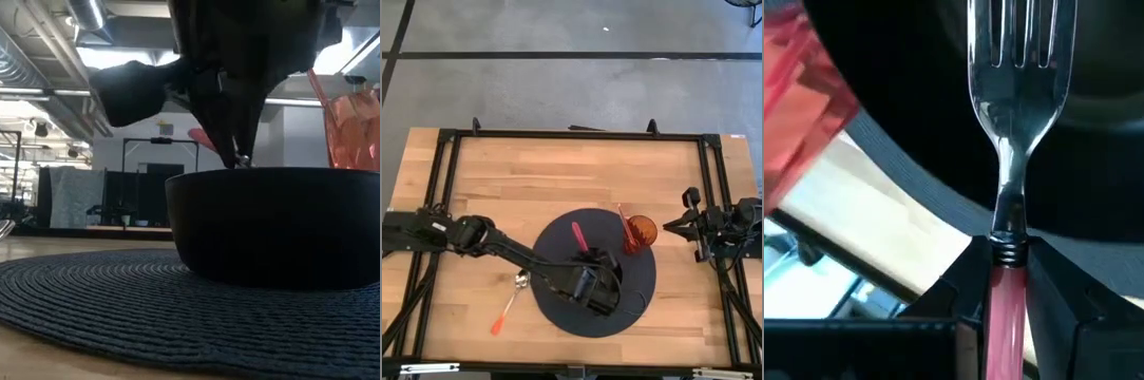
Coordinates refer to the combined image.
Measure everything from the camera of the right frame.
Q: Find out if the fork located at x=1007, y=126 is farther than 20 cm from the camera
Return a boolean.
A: False
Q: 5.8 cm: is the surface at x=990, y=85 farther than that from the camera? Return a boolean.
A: True
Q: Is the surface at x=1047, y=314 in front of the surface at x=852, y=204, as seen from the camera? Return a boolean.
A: True
